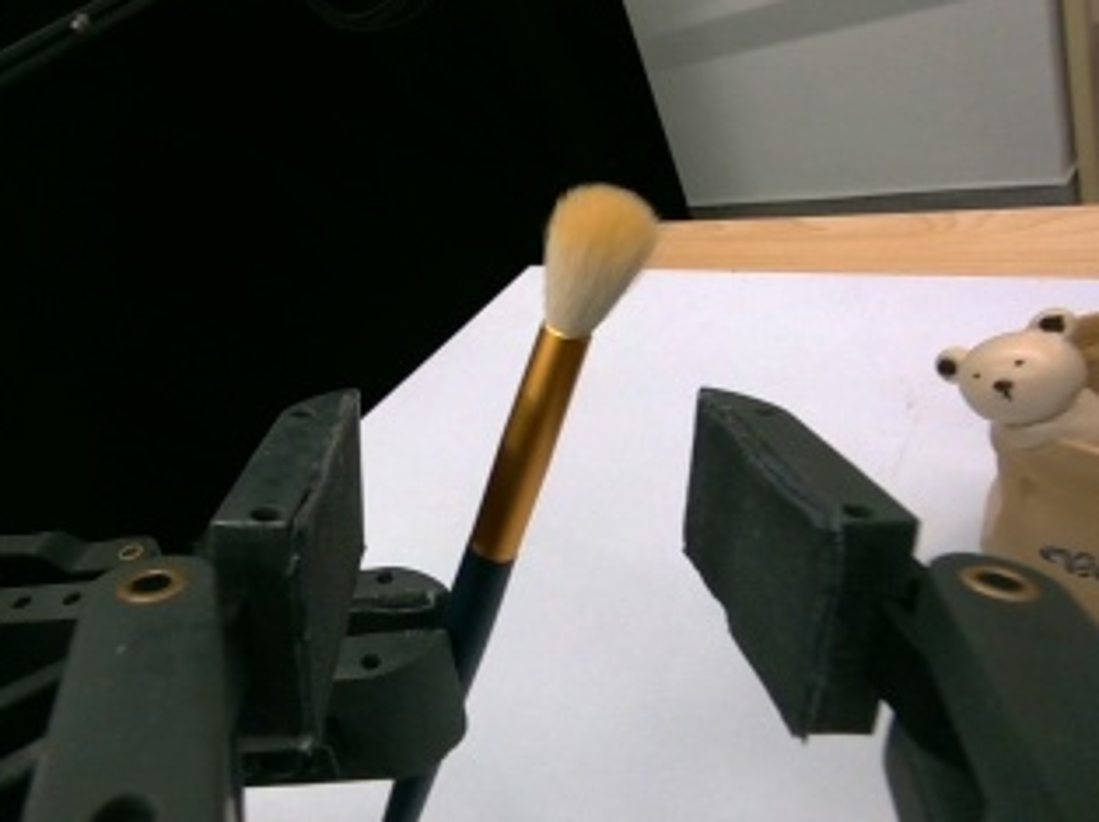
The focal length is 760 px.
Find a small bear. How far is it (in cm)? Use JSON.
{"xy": [1020, 376], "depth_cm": 19.6}
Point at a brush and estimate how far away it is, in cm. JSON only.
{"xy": [603, 222], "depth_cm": 8.9}
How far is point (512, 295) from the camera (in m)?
0.62
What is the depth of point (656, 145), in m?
1.48
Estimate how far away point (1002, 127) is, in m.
1.28
